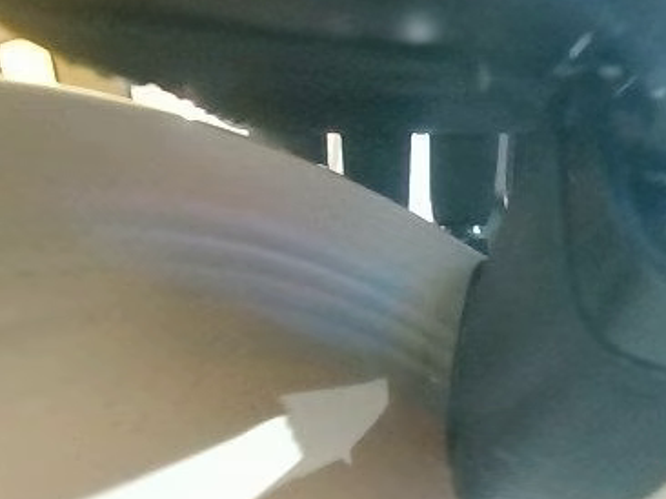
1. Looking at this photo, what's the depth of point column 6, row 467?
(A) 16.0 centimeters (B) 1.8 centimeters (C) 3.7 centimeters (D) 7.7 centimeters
D
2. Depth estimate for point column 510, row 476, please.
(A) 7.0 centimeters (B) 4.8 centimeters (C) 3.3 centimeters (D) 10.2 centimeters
A
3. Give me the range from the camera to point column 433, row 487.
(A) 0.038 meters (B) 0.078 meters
B
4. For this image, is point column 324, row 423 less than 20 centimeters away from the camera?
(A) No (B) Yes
B
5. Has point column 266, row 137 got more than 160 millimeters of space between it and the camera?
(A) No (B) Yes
A
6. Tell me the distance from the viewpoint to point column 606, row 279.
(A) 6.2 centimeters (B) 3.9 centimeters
B
